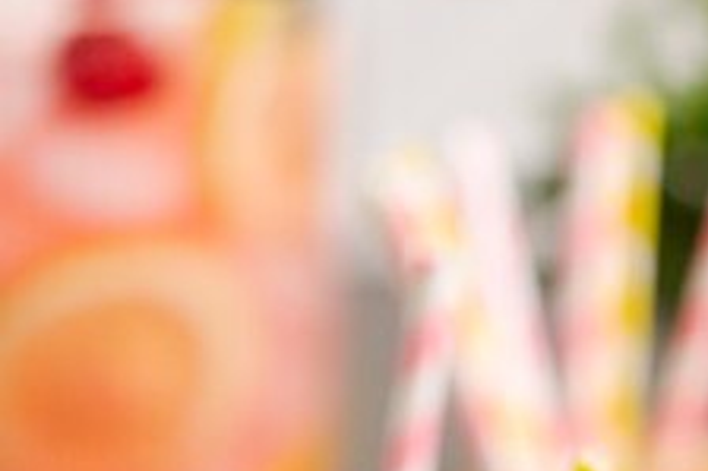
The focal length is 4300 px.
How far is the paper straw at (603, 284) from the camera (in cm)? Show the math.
Endpoints: (633, 95), (615, 470)
Actual size: about 9.3 cm
Apparent size = sqrt((633 - 615)^2 + (470 - 95)^2) = 375 px
Depth = focal length * actual size / apparent size = 4300 * 9.3 / 375 = 106.6 cm
